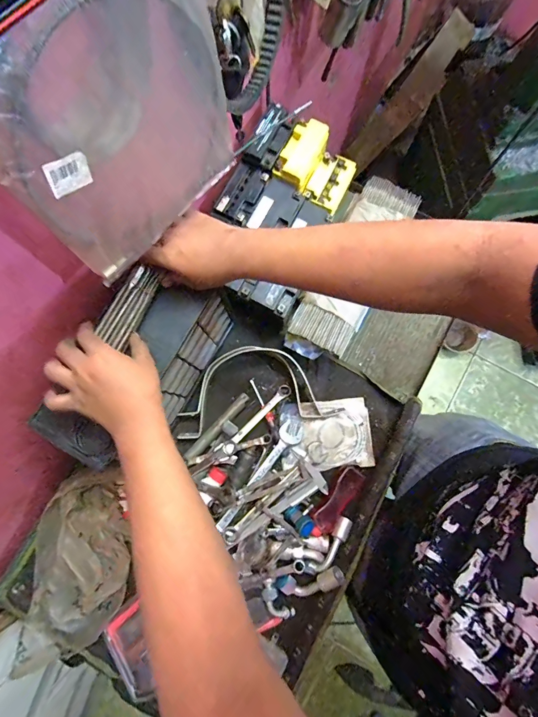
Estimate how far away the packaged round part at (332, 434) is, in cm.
65.7
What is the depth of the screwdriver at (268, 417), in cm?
67.4
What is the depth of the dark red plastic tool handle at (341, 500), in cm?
62.8
